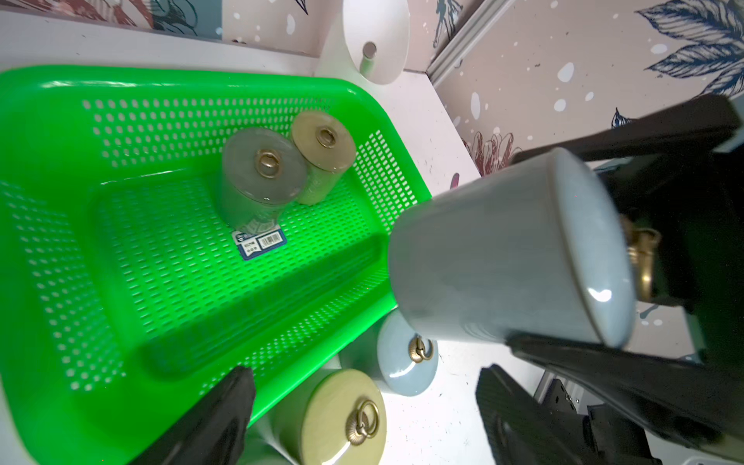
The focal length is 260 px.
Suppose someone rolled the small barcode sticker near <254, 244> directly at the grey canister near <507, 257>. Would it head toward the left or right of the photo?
right

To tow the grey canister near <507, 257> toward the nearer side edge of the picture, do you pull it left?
no

